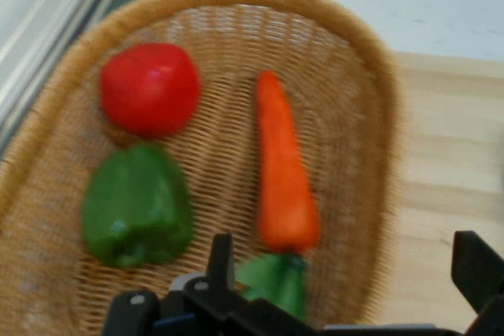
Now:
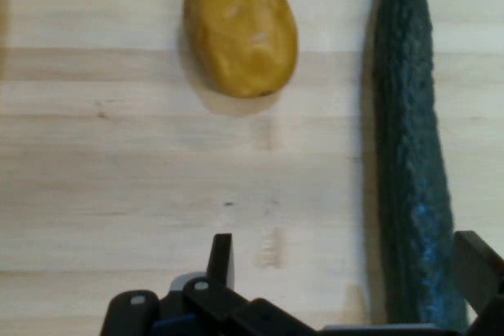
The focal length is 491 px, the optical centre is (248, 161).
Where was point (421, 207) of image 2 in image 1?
out of view
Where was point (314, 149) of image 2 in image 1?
out of view
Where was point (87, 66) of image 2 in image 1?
[430, 196]
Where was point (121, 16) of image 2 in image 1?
[455, 158]
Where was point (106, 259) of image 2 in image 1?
out of view
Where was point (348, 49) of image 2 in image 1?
out of view
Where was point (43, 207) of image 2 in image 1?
[403, 313]
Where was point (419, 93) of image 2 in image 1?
out of view
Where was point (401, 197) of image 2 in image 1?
out of view
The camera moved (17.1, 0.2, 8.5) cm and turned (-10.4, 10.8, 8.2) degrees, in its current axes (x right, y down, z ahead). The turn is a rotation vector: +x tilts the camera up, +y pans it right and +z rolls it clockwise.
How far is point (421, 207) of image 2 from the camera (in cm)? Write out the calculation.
In image 1: out of view, so can't triangulate
Depth by eye ≈ 26.2 cm
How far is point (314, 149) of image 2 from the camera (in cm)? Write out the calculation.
In image 1: out of view, so can't triangulate
Depth by eye ≈ 31.5 cm
